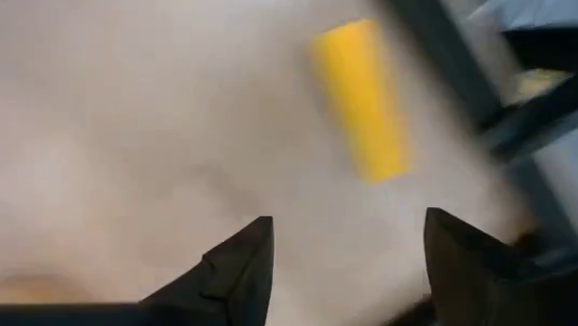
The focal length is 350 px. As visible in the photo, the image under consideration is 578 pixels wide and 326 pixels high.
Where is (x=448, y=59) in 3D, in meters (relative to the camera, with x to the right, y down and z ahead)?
(0.070, -0.045, 0.152)

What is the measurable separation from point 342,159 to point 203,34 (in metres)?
0.089

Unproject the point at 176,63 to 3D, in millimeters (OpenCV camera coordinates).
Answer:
(-52, -46, 161)

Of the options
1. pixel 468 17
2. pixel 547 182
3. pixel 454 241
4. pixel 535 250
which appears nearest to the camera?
pixel 454 241

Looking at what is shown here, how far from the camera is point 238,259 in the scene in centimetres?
7.7

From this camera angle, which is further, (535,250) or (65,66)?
(535,250)

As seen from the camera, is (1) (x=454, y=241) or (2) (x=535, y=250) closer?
(1) (x=454, y=241)

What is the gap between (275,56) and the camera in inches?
6.37

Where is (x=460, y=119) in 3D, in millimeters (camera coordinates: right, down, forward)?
(87, -22, 175)

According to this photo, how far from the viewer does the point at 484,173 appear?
186 millimetres

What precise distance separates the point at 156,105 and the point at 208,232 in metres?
0.073

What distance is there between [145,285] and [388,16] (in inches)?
7.65

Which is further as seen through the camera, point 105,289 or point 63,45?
point 105,289

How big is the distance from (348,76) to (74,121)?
0.131 m

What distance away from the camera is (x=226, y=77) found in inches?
6.46

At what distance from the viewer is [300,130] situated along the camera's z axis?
0.174m

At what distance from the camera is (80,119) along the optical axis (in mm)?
169

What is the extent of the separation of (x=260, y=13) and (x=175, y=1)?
3.7 cm

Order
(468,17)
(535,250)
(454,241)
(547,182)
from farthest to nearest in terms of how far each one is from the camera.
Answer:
(535,250) → (547,182) → (468,17) → (454,241)

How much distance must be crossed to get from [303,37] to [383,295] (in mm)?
157

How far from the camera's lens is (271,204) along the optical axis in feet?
0.618

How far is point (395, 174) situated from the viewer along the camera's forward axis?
182mm

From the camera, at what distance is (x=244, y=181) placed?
0.183 metres
